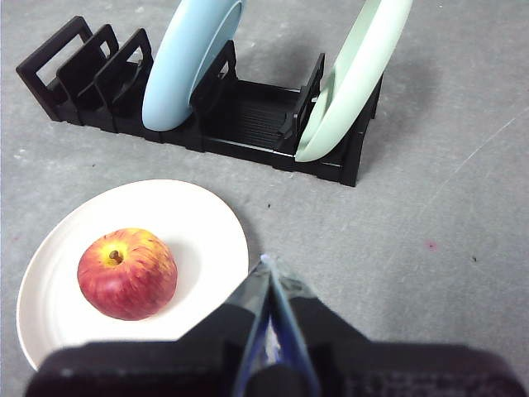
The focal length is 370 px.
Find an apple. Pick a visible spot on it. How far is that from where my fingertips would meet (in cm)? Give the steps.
Where the fingertips would meet: at (270, 269), depth: about 13.4 cm
Apple: at (127, 273), depth: about 27.7 cm
Forward = object depth - fingertip depth = 27.7 - 13.4 = 14.3 cm
Right of the fingertips: about -10.6 cm
Down from the fingertips: about 3.0 cm
Total distance = sqrt(forward^2 + right^2 + down^2) = sqrt(14.3^2 + (-10.6)^2 + 3.0^2) = 18.1 cm
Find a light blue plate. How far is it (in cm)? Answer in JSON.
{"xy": [202, 25], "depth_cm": 30.7}
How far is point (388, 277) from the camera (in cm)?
33.3
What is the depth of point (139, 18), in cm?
63.1
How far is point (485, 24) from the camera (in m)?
0.538
